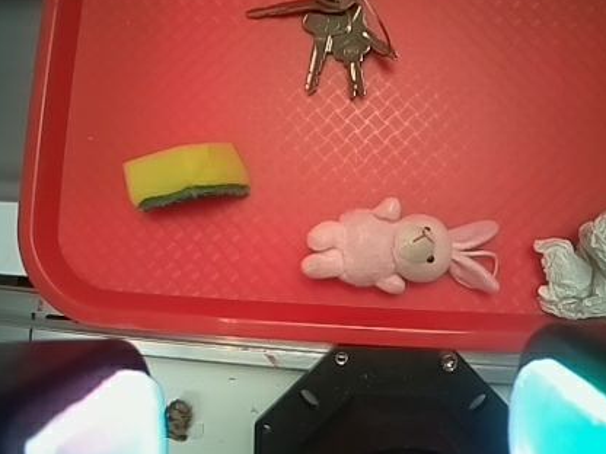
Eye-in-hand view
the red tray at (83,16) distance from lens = 12 inches
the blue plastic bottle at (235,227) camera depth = No blue plastic bottle visible
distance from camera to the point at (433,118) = 11 inches
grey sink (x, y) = No grey sink in view
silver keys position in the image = (340,31)
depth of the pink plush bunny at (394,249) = 10 inches
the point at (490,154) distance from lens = 11 inches
